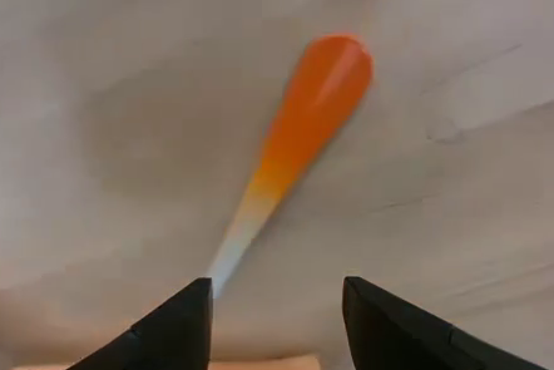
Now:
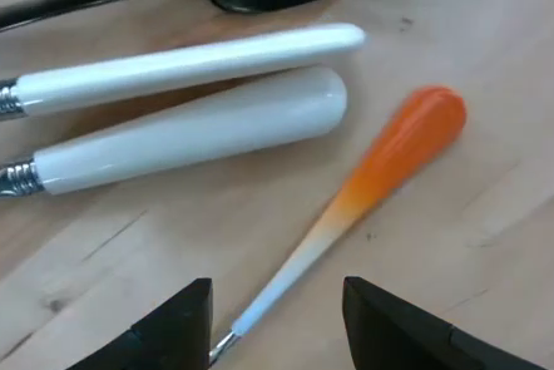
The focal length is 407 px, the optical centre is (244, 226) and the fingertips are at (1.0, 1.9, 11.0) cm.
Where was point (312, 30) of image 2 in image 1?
out of view
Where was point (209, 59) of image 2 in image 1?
out of view
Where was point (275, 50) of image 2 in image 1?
out of view
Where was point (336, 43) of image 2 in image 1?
out of view
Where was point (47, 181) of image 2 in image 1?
out of view
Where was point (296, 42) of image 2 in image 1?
out of view
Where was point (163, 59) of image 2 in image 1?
out of view
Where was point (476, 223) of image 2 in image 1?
[440, 114]
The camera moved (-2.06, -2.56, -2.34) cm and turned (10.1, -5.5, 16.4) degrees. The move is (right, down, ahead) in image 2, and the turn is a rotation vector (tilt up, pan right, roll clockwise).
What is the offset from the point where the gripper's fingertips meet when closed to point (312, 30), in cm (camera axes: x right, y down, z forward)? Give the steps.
In image 1: out of view, so can't triangulate
Depth by eye ≈ 9.9 cm
Right of the camera = (x − centre x) × depth ÷ focal length = (312 − 244) × 9.9 ÷ 407 = 1.7 cm
Down from the camera = (y − centre y) × depth ÷ focal length = (30 − 226) × 9.9 ÷ 407 = -4.8 cm
From the fingertips = (right, down, depth) − fingertips = (1.7, -4.8, 9.9) − (1.0, 1.9, 11.0) = (0.7, -6.7, -1.1) cm
Between the fingers? no
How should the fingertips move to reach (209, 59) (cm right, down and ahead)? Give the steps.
In image 1: out of view, so can't triangulate
Depth by eye ≈ 9.6 cm
Right of the camera = (x − centre x) × depth ÷ focal length = (209 − 244) × 9.6 ÷ 407 = -0.8 cm
Down from the camera = (y − centre y) × depth ÷ focal length = (59 − 226) × 9.6 ÷ 407 = -3.9 cm
From the fingertips = (right, down, depth) − fingertips = (-0.8, -3.9, 9.6) − (1.0, 1.9, 11.0) = (-1.8, -5.8, -1.4) cm
Between the fingers? no
